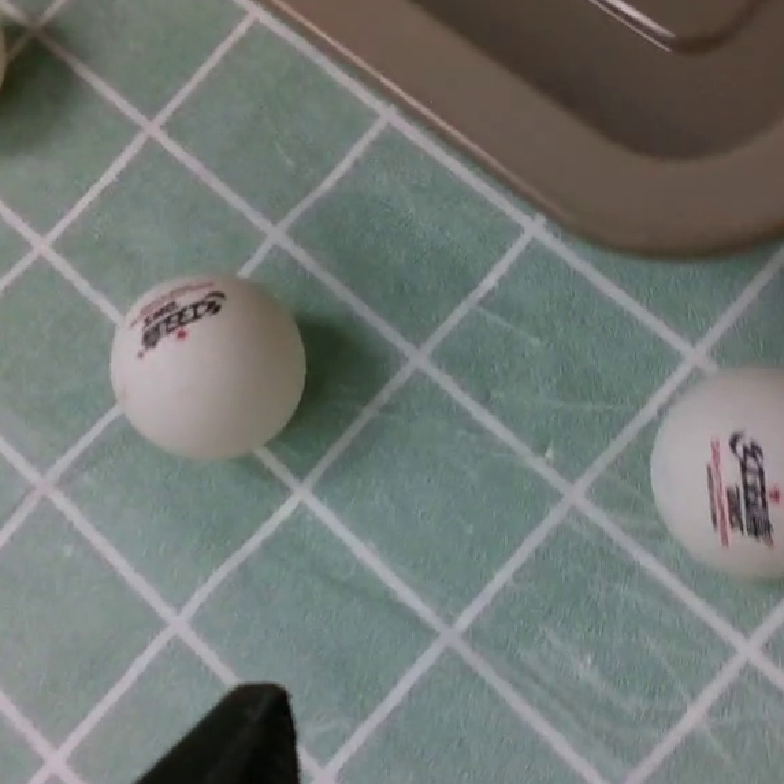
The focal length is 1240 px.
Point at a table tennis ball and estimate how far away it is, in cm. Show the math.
Pixel: (760, 457)
Edges: (758, 368), (758, 579)
Apparent size = 579 − 368 = 211 px
Physical size ≈ 3.9 cm
Distance = focal length × physical size / apparent size = 1240 × 3.9 / 211 = 22.9 cm
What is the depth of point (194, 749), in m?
0.101
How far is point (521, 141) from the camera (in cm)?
18.7
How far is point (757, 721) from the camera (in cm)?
24.6
